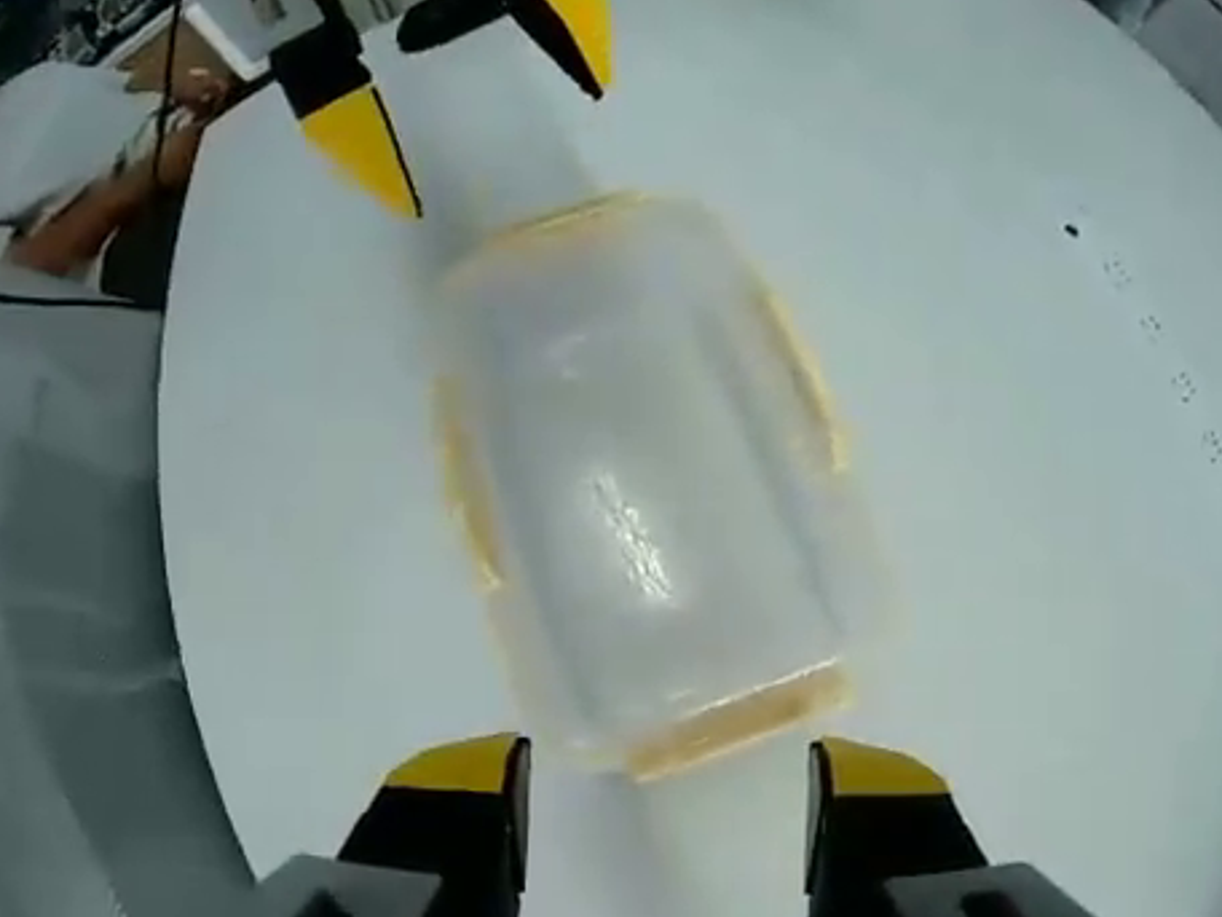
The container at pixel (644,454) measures 16.6 cm across.
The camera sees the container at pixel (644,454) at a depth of 23.6 cm.
